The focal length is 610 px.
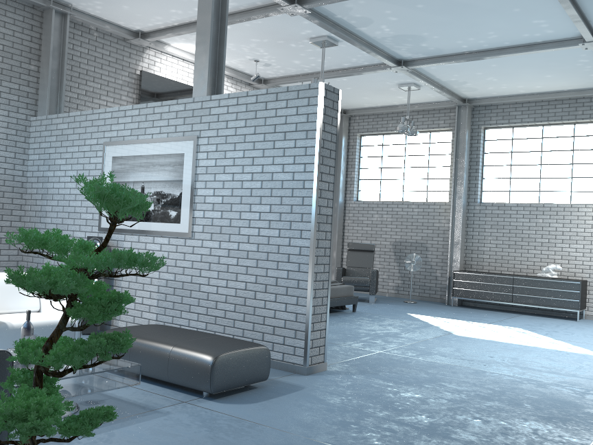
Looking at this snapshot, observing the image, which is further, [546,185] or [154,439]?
[546,185]

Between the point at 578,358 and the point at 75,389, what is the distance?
540cm

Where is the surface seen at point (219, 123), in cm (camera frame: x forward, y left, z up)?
(589, 75, 95)

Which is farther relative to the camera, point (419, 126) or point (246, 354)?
point (419, 126)

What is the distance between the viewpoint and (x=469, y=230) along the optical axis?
11.9 meters

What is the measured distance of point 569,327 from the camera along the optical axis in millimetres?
9271

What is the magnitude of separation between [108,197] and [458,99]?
10517 millimetres

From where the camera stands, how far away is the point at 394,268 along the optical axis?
12.8 meters

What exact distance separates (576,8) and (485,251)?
5.54 metres

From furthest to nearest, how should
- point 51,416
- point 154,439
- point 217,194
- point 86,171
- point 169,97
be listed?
point 169,97, point 86,171, point 217,194, point 154,439, point 51,416

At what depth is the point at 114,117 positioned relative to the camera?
6.84 m

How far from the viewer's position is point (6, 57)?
7.58m

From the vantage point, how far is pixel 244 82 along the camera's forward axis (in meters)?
11.2

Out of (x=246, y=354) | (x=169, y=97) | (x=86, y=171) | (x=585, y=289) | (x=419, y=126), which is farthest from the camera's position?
(x=419, y=126)

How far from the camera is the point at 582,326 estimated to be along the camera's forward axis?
9.53 metres

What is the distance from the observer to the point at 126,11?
807 cm

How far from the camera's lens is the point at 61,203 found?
7.37 m

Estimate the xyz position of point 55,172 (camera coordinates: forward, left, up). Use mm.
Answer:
(7467, 2937, 607)

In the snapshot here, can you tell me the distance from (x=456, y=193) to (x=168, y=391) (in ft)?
28.4

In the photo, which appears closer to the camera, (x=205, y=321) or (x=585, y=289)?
(x=205, y=321)

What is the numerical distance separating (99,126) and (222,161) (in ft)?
6.53

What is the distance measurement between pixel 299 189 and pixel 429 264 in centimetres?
761

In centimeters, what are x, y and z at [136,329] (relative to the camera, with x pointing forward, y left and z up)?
(493, 129, -87)
